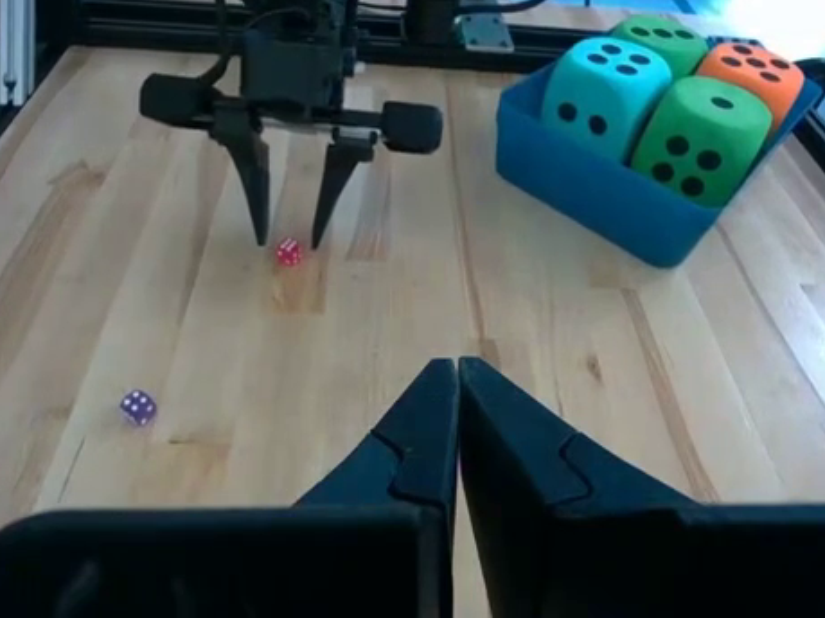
Question: Which of the image's two halves, left or right, should you print if you want the green die at (705,133) out of the print?
Answer: left

Question: Which side edge, left or right, could the blue tray at (608,196) reach only after the longer sideways trip?
Answer: left

Question: Relative to the teal die at (608,81), is a rightward gripper move in the camera view a move toward or away from it?
Answer: toward

